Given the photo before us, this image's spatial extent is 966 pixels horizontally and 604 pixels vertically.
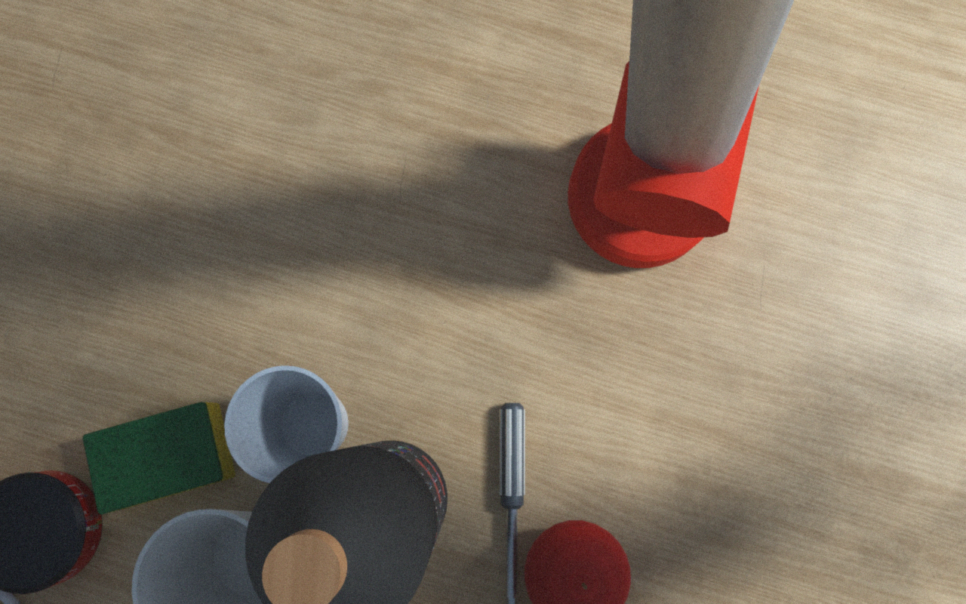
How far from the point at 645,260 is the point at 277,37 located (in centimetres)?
35.4

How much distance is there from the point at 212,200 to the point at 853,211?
1.695ft

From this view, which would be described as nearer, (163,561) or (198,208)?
(163,561)

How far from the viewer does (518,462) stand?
605mm

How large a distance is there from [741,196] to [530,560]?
33.0 cm

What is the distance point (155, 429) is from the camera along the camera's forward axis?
0.588m

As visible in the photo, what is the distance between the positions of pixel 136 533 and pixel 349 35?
1.406 ft

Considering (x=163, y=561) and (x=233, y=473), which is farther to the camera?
(x=233, y=473)

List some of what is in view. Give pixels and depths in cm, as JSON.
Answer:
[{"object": "sponge", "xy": [158, 456], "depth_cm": 58.5}, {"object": "screwdriver", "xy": [512, 485], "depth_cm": 60.2}]

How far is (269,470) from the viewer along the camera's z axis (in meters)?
0.541

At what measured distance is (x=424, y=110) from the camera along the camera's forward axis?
66.3 cm

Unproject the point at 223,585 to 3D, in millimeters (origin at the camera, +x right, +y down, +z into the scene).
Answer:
(-193, 211, 602)

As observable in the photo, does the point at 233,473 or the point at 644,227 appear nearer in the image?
the point at 644,227

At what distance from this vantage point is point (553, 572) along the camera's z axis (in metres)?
0.548

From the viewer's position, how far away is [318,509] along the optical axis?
1.141ft

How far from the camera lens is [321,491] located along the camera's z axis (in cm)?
36.1

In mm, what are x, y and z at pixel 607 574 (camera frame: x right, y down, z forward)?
(84, 184, 546)

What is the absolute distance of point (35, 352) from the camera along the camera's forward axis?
2.076 feet
